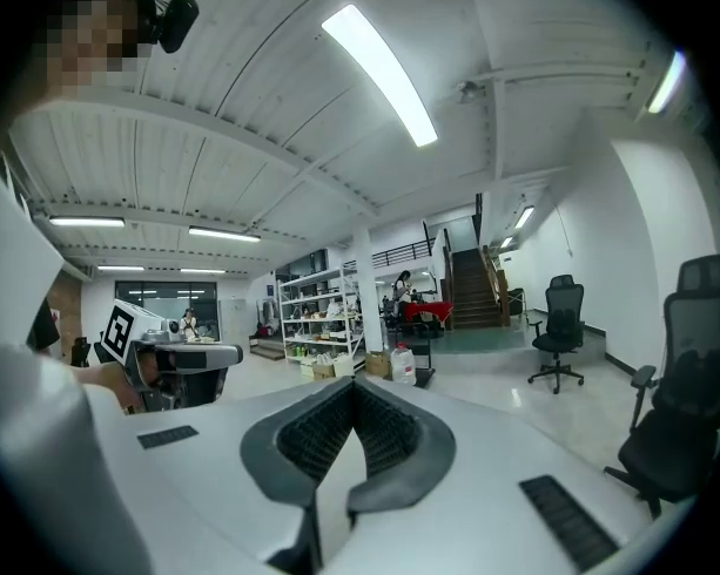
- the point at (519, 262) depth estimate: 450 cm
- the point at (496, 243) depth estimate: 508 cm
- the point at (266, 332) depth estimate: 600 cm
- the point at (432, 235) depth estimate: 839 cm
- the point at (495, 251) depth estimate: 513 cm
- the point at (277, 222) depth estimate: 301 cm
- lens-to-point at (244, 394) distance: 219 cm
